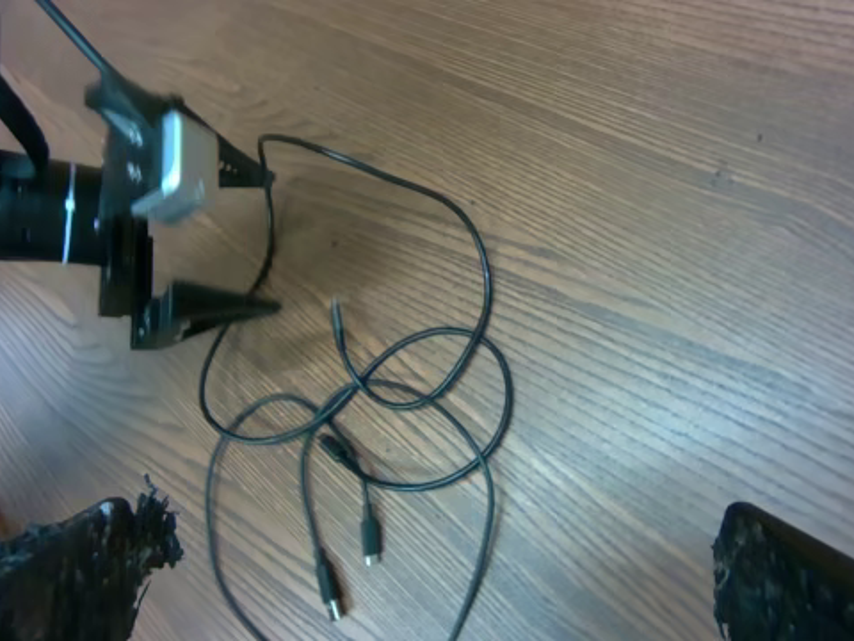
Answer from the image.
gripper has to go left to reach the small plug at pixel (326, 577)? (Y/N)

Y

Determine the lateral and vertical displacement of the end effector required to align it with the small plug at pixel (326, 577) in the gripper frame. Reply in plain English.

The sideways and vertical offset from the gripper's axis to the small plug at pixel (326, 577) is 3.2 in left and 10.5 in down.

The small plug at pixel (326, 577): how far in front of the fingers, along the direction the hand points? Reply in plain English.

In the gripper's forward direction, the gap from the tips to the small plug at pixel (326, 577) measures 8.7 in.

